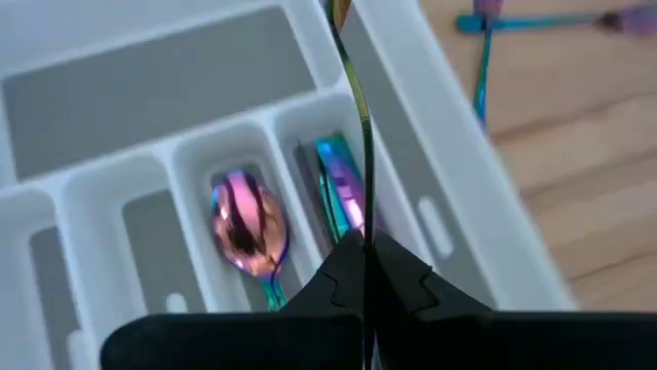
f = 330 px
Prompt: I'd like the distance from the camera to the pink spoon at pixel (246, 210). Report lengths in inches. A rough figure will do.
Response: Around 8in

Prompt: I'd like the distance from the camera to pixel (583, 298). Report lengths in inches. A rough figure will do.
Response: Around 9in

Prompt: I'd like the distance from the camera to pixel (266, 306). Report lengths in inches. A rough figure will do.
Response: Around 8in

